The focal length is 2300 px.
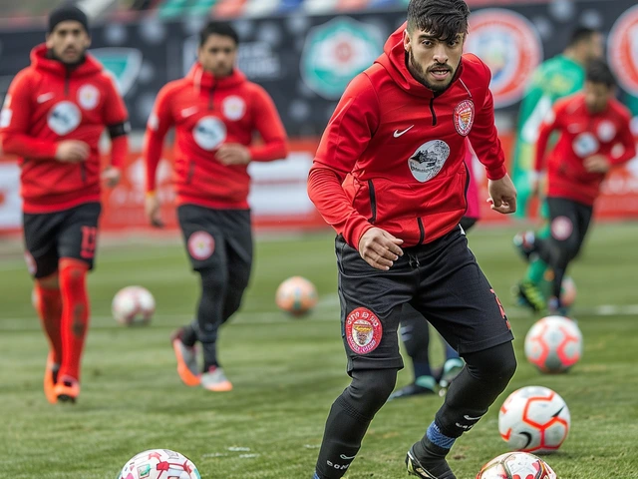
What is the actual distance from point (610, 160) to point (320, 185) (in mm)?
12220

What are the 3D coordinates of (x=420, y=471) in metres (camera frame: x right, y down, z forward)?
(0.44, 1.00, 9.97)

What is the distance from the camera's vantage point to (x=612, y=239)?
137ft

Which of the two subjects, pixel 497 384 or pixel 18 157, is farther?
pixel 18 157

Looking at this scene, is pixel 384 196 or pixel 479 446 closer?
pixel 384 196

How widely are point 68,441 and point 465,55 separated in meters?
3.82

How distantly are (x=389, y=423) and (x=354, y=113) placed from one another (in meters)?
4.21

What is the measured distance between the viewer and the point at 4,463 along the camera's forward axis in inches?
462

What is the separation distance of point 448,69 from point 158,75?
4055 cm

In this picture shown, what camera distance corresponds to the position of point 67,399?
15055mm

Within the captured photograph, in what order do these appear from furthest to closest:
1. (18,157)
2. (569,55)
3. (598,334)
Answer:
(569,55) > (598,334) > (18,157)

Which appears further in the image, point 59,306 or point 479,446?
point 59,306

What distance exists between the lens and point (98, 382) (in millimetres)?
17031

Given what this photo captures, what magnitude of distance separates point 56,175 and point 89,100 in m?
0.64

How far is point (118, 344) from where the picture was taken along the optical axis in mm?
21375

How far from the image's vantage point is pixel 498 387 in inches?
378

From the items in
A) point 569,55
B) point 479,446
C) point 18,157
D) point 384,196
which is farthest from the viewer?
point 569,55

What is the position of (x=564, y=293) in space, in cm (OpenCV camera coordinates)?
(240, 53, 2245)

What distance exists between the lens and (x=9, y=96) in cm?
1545

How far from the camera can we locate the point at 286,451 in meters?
11.7

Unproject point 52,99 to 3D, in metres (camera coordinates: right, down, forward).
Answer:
(-1.78, -0.93, 15.36)

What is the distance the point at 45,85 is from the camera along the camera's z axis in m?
15.4

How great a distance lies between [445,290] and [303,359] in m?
9.05
